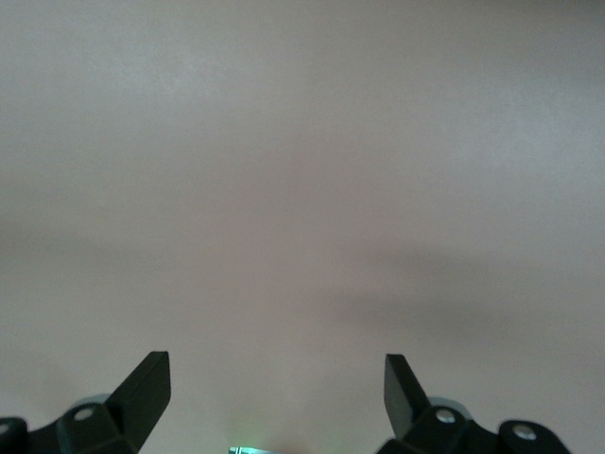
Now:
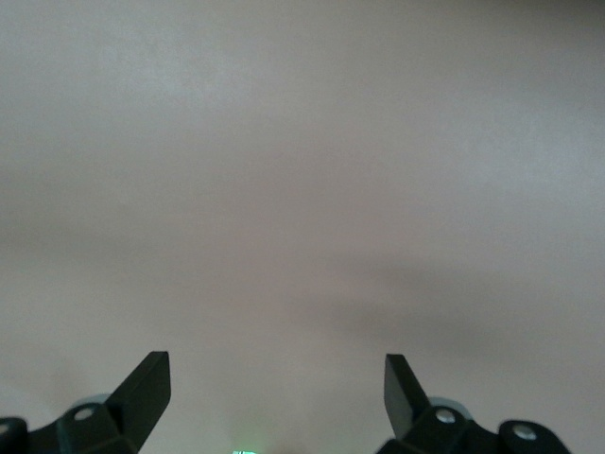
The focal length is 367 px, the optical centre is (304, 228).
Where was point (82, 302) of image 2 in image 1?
[69, 307]
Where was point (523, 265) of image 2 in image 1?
[511, 244]
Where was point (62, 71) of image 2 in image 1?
[29, 75]
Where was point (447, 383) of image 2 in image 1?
[441, 368]
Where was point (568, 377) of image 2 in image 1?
[564, 355]
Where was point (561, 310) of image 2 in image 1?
[553, 288]
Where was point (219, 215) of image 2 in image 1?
[198, 211]
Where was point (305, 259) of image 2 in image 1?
[289, 251]
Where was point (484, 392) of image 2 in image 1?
[480, 376]
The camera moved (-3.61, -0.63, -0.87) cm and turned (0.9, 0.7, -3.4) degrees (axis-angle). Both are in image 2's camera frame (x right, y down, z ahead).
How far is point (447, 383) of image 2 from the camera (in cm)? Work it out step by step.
Match in image 1: (441, 368)
Lens distortion: small
With the camera's turn undone = (441, 368) rotated by (-0.9, -0.7, 3.4) degrees = (428, 382)
Shift in x = 428 - 447 = -19 px
Pixels from centre = 428 - 304 = 124 px
Depth = (focal length * move right - pixels from centre * move ahead) / shift = (367 * (-3.61) - 124 * (-0.87)) / (-19) = (-1324.87 - (-107.88)) / (-19) = -1216.99 / (-19) = 64.1 cm
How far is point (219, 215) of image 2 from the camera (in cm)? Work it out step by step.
Match in image 1: (198, 211)
Lens distortion: small
With the camera's turn undone = (198, 211) rotated by (-0.9, -0.7, 3.4) degrees = (194, 210)
Shift in x = 194 - 219 = -25 px
Pixels from centre = 194 - 304 = -110 px
Depth = (focal length * move right - pixels from centre * move ahead) / shift = (367 * (-3.61) - (-110) * (-0.87)) / (-25) = (-1324.87 - 95.7) / (-25) = -1420.57 / (-25) = 56.8 cm
